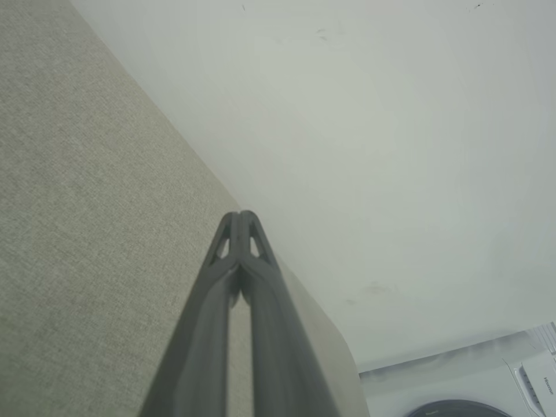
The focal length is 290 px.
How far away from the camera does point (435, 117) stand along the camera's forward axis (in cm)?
57.6

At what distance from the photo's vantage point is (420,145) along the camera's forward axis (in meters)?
0.610

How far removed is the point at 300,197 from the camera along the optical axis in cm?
68.0

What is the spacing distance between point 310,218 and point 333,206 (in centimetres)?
6.5

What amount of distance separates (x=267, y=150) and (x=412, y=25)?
333 millimetres

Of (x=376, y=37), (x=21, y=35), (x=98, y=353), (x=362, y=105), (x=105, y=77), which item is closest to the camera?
(x=98, y=353)

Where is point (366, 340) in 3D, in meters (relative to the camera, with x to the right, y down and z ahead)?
(0.317, 0.477, 1.063)

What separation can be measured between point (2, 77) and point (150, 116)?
158 millimetres

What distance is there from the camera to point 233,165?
62.3 cm

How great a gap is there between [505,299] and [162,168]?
1090mm

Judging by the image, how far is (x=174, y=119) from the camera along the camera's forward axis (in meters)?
0.555

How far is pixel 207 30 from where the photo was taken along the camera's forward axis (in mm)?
467

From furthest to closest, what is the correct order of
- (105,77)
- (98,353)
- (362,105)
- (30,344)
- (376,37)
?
(362,105) > (376,37) > (105,77) > (98,353) > (30,344)

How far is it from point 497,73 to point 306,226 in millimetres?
487

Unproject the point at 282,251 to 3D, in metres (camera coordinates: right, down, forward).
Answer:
(0.013, 0.116, 0.781)

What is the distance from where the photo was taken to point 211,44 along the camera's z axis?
1.579ft

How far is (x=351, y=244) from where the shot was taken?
77.5cm

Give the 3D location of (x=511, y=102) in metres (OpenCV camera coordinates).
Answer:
(0.451, -0.206, 0.563)

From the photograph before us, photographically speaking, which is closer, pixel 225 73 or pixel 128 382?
pixel 128 382

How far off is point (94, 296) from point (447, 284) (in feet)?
3.128

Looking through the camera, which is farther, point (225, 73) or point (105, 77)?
point (225, 73)

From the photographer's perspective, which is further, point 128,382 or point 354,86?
point 354,86

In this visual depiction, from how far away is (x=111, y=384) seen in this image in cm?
15.9
